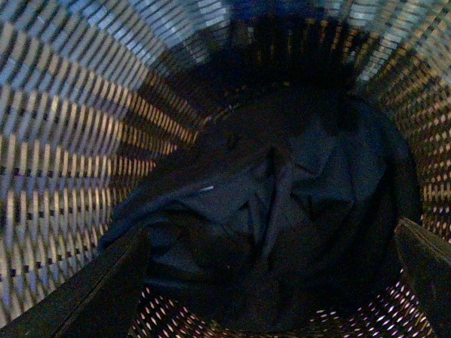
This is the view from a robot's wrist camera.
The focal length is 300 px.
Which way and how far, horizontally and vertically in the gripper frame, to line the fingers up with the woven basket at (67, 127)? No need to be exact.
left: 161 mm, down: 37 mm
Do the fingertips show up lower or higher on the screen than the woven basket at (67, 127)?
lower
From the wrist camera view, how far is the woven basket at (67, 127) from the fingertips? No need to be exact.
235 mm
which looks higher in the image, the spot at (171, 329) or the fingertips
the fingertips
